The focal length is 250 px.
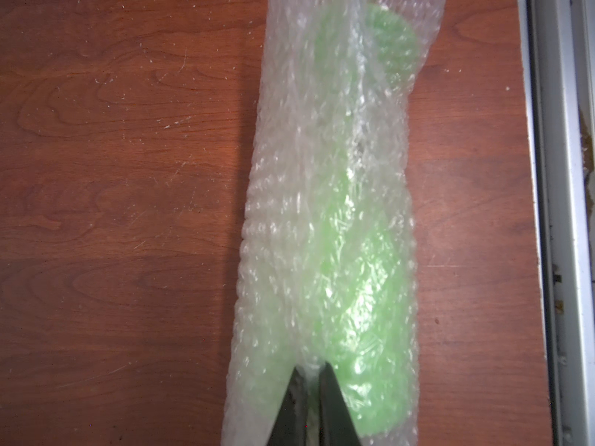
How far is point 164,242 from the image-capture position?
0.646 ft

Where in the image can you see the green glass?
(365,301)

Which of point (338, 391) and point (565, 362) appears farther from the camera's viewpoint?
point (565, 362)

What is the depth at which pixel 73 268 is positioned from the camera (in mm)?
209

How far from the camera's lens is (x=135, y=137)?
20.9 cm

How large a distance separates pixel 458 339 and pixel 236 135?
207 millimetres

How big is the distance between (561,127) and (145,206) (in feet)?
1.019

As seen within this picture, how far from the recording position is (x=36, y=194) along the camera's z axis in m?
0.221

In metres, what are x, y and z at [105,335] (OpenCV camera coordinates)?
(-0.144, 0.080, 0.199)

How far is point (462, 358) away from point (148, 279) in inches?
9.04

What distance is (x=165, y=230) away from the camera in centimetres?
19.8

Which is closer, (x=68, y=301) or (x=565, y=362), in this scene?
(x=565, y=362)

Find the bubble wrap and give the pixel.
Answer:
(291, 231)

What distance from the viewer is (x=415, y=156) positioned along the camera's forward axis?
0.171 m

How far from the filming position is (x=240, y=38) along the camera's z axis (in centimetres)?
20.1

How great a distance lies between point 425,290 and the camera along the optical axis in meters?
0.163

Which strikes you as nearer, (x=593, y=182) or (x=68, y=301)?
(x=593, y=182)

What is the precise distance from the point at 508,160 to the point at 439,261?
0.267 ft

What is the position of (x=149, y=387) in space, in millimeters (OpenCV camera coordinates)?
(-107, 113, 189)
